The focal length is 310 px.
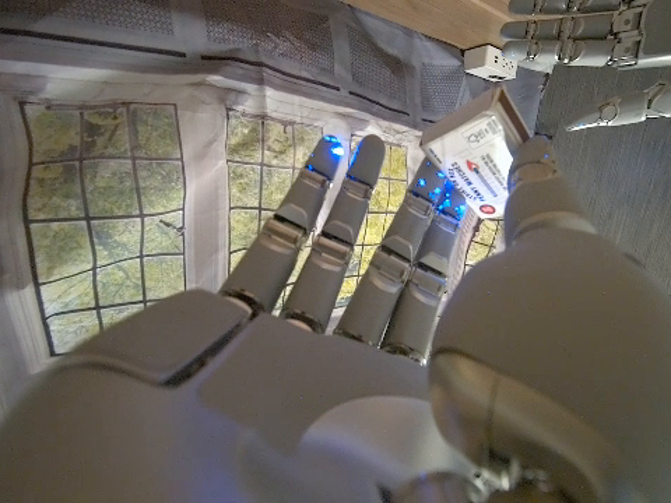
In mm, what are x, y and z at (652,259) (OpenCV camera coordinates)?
(1598, 35, 1368)

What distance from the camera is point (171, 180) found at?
464 millimetres

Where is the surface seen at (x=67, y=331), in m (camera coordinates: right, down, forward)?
(-0.368, 0.105, 0.485)

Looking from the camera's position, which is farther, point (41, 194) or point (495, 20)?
point (495, 20)

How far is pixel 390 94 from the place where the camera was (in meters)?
0.66

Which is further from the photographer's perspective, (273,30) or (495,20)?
(495,20)

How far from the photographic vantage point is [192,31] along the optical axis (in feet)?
1.54

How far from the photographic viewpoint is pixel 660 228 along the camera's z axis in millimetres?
1334

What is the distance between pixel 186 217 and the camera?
0.50m

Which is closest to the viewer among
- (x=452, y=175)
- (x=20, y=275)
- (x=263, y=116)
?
(x=452, y=175)

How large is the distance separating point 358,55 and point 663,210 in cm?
171.4

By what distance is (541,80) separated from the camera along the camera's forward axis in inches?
33.82

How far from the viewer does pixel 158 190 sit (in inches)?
18.03

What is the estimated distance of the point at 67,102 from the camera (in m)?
0.44

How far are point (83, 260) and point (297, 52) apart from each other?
414mm

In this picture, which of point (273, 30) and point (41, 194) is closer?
point (41, 194)

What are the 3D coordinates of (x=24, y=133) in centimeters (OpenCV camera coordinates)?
(-37.0, -13.1, 43.5)

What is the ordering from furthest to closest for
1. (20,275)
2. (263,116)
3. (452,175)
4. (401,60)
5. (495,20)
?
(401,60), (495,20), (263,116), (20,275), (452,175)

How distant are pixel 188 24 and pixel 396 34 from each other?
419 mm

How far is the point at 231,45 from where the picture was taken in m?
0.49

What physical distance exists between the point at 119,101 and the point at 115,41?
0.07 metres

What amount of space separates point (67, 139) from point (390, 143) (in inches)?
20.11

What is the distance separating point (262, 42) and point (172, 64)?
13.1cm
